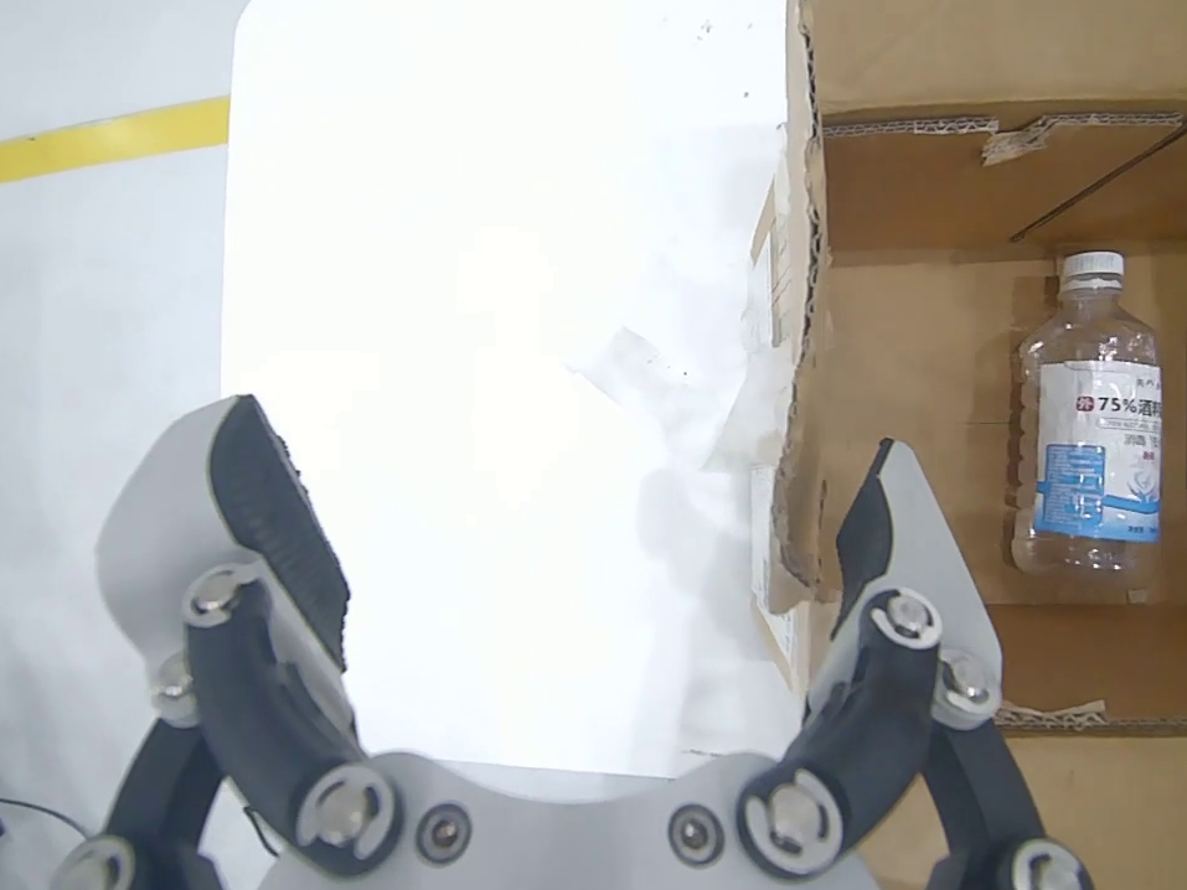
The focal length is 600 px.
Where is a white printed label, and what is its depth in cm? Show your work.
Pixel: (1097, 408)
Edges: (1096, 536), (1102, 362)
Apparent size = sqrt((1102 - 1096)^2 + (536 - 362)^2) = 174 px
True size: about 9.0 cm
Depth = focal length * true size / apparent size = 600 * 9.0 / 174 = 31.0 cm
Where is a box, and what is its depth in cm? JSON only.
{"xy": [1085, 3], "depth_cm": 19.8}
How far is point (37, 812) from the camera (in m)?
1.130
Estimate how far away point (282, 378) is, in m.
0.437
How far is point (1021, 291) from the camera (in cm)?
35.6
